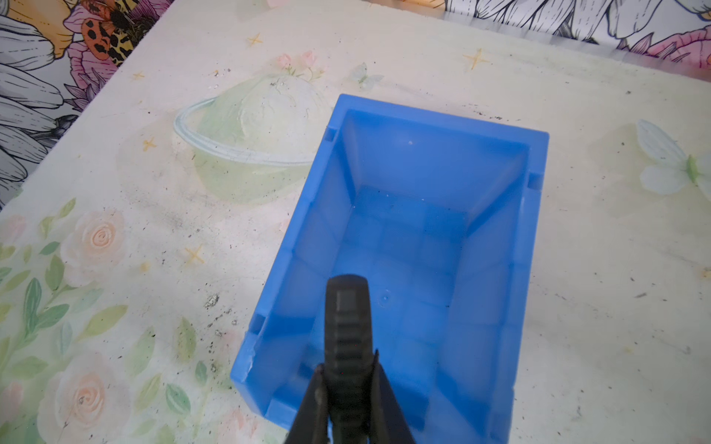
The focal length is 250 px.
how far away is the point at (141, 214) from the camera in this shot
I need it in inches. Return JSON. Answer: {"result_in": 12.9}
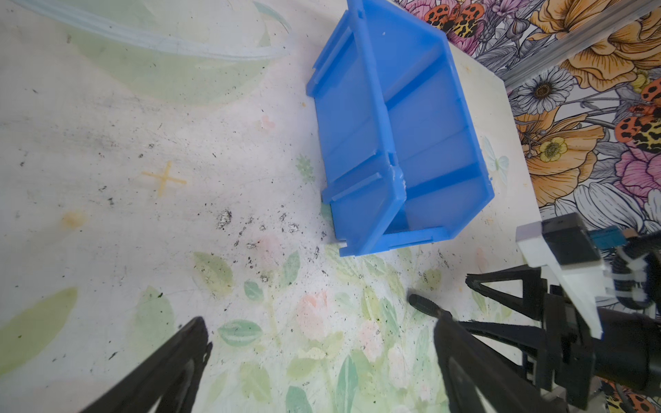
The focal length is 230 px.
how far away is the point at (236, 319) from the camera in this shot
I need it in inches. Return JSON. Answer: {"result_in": 8.1}
